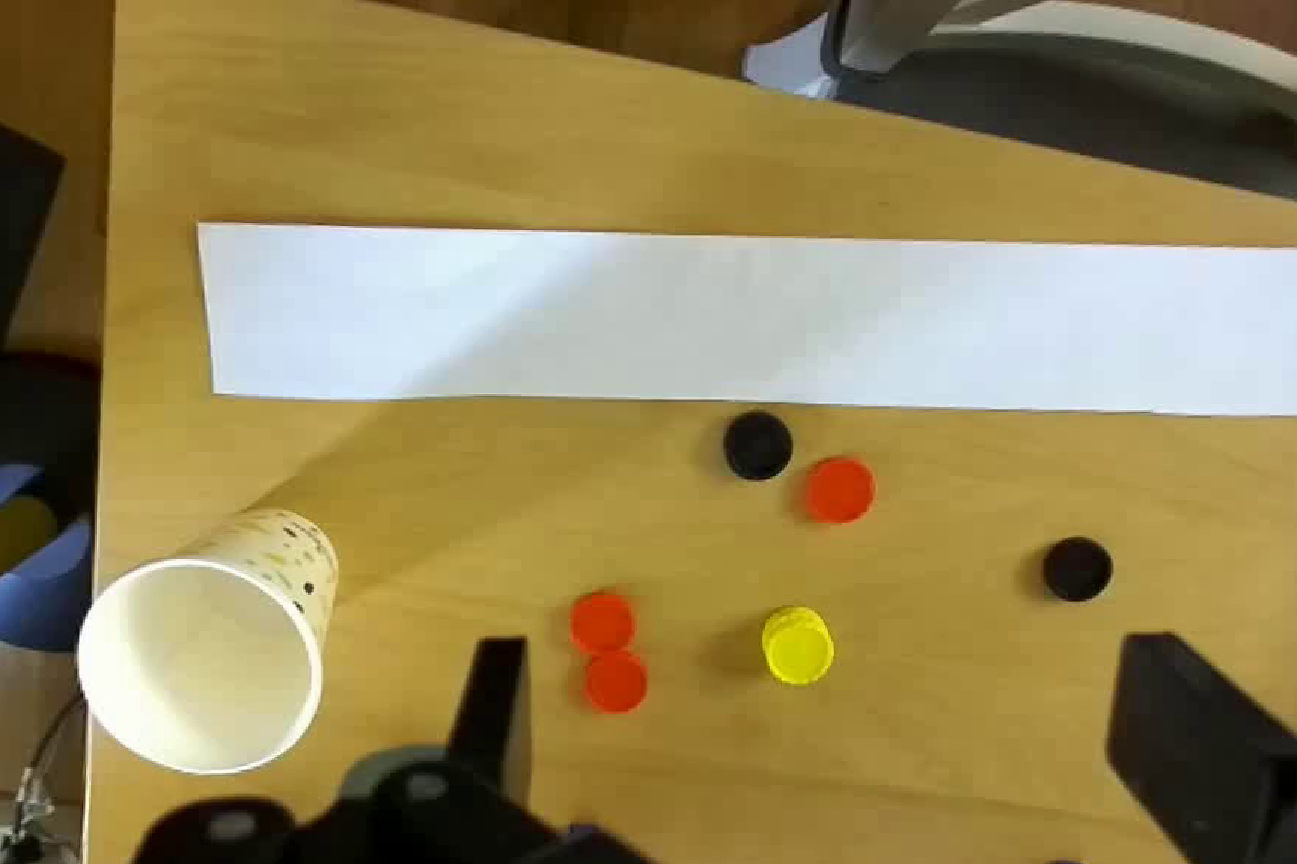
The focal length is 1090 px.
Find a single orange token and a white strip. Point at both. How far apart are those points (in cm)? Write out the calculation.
Single orange token: pixel (838, 488), depth ~ 50.6 cm
White strip: pixel (855, 318), depth ~ 48.6 cm
Offset in the image plane ~ 7.5 cm
Depth offset = 50.6 - 48.6 = 2.0 cm
Total distance = sqrt(offset in the image plane**2 + depth offset**2) = sqrt(7.5**2 + 2.0**2) = 7.8 cm
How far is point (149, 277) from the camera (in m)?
0.474
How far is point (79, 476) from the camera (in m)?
1.256
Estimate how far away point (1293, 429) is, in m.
0.510
